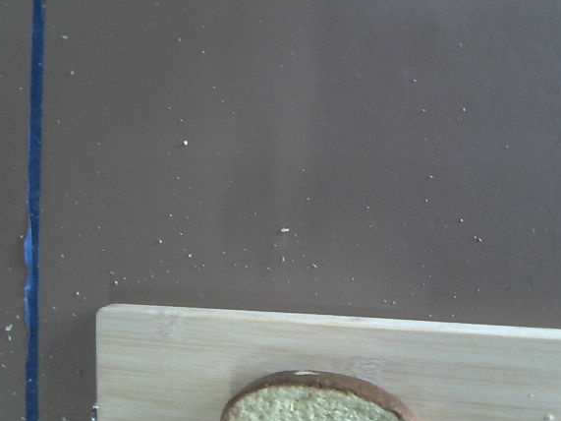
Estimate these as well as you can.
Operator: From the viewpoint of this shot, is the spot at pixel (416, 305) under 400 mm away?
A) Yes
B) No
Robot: A
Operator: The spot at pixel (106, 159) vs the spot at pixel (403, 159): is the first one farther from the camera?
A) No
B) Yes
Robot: B
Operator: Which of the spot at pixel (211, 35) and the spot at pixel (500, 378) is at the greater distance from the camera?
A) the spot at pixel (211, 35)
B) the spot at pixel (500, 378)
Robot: A
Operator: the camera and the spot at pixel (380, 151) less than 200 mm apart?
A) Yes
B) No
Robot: B
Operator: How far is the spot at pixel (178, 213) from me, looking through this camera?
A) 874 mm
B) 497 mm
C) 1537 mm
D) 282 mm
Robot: D
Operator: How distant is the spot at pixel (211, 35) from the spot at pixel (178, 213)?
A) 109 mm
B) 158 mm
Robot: A
